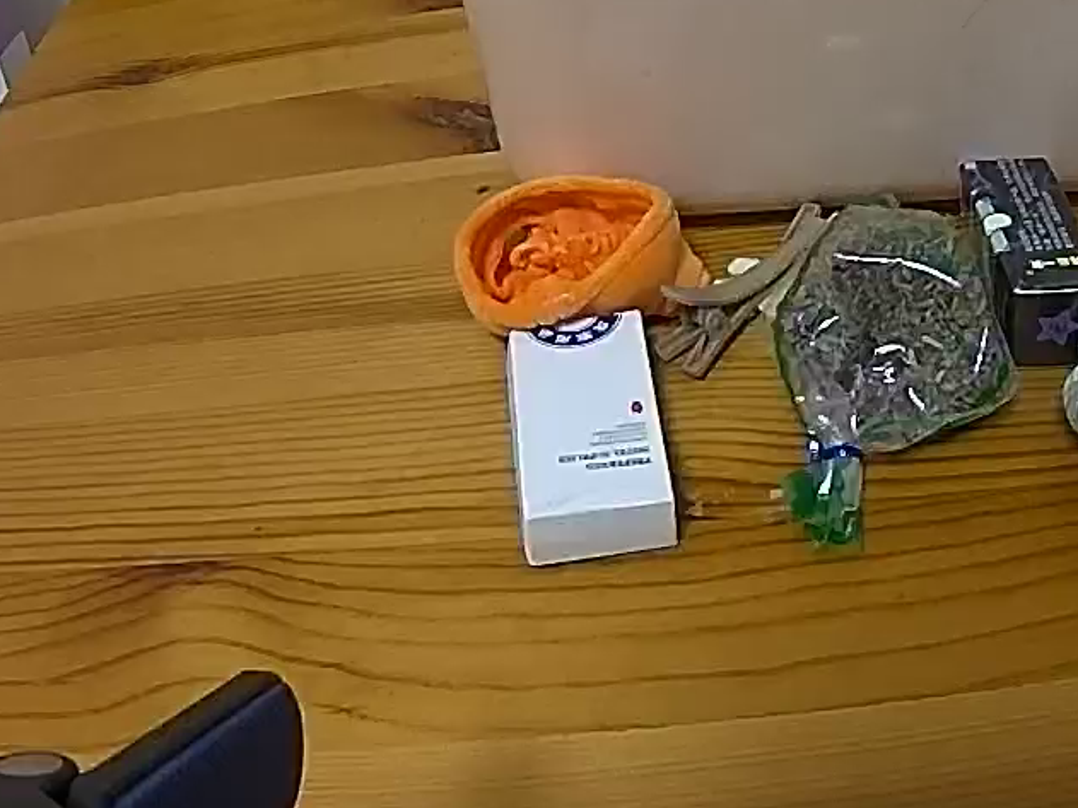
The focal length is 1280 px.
the orange cloth at (547,250) grip opening:
5.5 centimeters.
sensor-to-orange cloth at (547,250) distance:
30.4 centimeters.
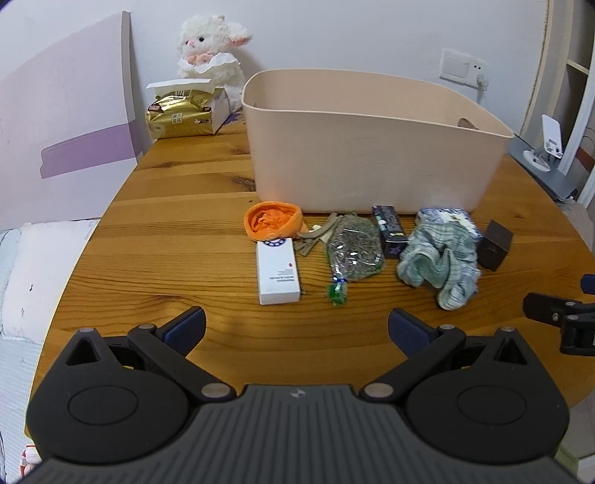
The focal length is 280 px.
the white box at (275,257) grip opening:
3.1 centimeters.
sensor-to-beige bin at (337,140) distance:
21.3 centimeters.
